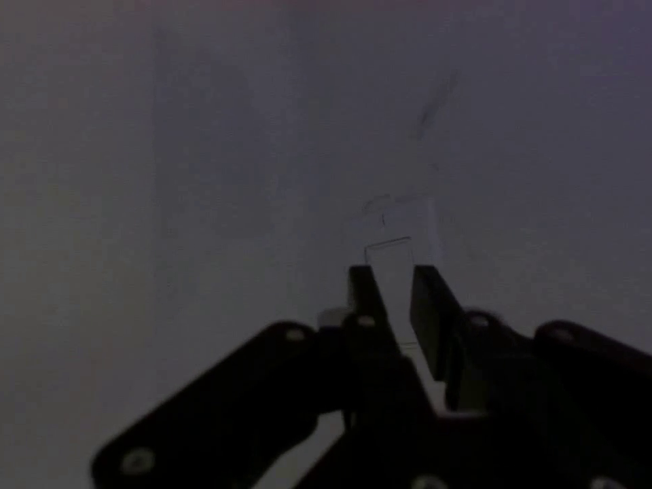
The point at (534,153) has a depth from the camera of 0.276m.
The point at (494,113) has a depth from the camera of 0.290m.
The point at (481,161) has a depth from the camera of 0.293m.
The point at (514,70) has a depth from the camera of 0.285m.
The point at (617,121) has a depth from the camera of 0.256m.
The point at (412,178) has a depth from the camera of 0.317m.
